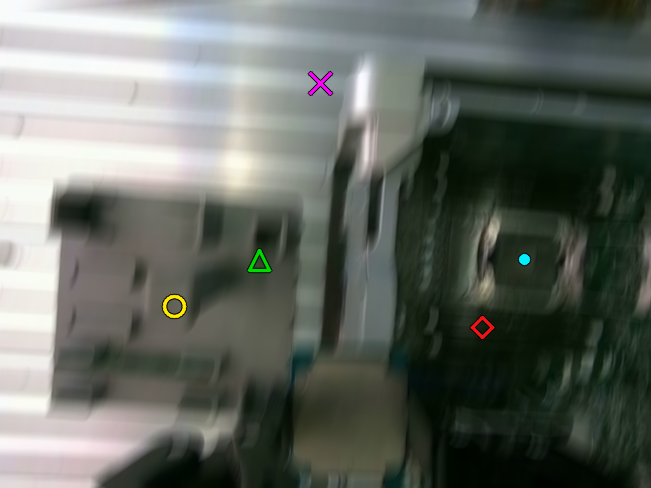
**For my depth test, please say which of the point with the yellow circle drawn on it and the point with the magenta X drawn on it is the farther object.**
the point with the magenta X drawn on it

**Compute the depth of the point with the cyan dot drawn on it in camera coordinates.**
366 mm

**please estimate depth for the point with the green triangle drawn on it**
374 mm

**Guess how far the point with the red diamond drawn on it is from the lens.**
368 mm

